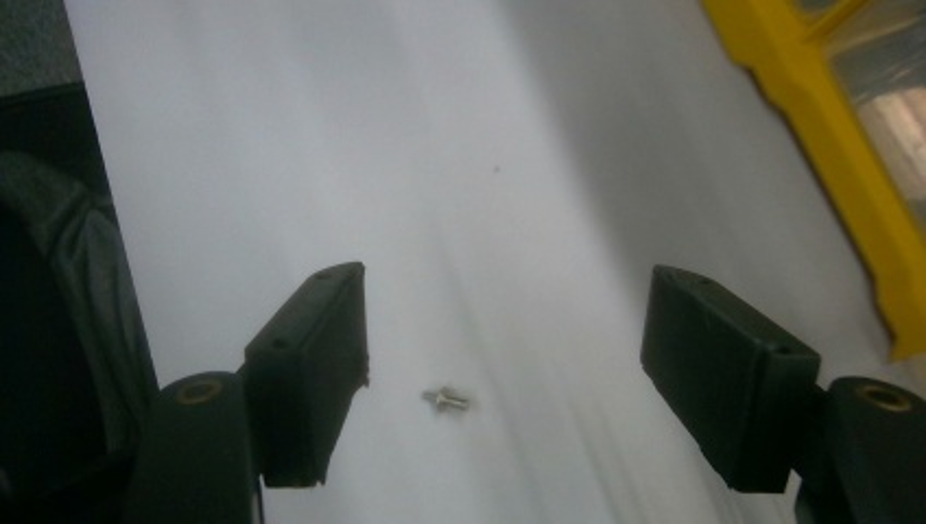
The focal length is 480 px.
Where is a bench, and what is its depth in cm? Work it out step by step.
Pixel: (437, 164)
Opposite edges: (132, 262), (857, 262)
Size in the image = 857 − 132 = 725 px
Physical size ≈ 28.9 cm
Distance = focal length × physical size / size in the image = 480 × 28.9 / 725 = 19.1 cm
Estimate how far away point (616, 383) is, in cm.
18.0
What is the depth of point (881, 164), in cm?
18.1
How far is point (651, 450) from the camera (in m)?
0.176
